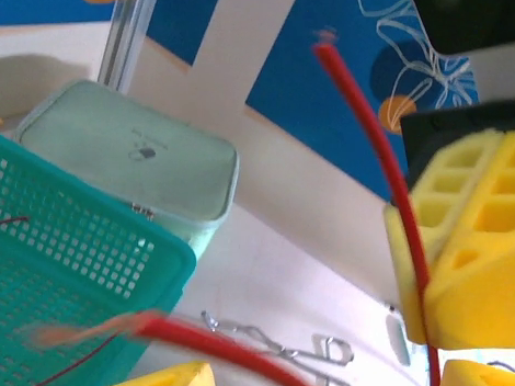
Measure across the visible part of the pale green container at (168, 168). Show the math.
Actual size ≈ 26.6 cm
Opposite edges: (51, 96), (228, 209)
Size in pixels = √((228 - 51)² + (209 - 96)²) = 210 px
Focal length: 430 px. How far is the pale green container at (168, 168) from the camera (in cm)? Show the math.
Distance = focal length · actual size / size in pixels = 430 · 26.6 / 210 = 54.5 cm
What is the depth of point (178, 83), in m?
0.761
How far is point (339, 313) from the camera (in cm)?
67.0
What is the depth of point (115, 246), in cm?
46.0
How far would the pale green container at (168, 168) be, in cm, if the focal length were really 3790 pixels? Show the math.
Distance = focal length · actual size / size in pixels = 3790 · 26.6 / 210 = 480.1 cm
